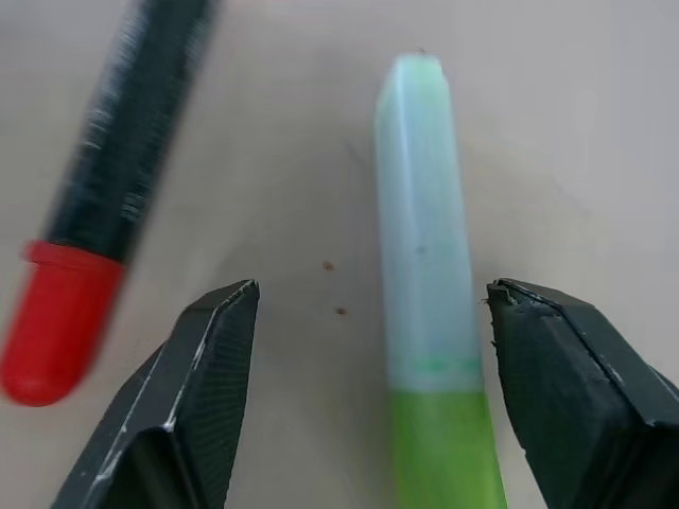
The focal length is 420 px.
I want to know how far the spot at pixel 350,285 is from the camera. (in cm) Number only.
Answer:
10.6
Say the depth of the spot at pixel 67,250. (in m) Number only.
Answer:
0.088
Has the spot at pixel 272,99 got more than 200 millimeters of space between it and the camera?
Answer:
no
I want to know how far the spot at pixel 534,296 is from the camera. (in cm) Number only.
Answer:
8.1
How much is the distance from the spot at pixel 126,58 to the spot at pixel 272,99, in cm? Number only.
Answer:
3.7
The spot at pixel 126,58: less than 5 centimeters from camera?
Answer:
no
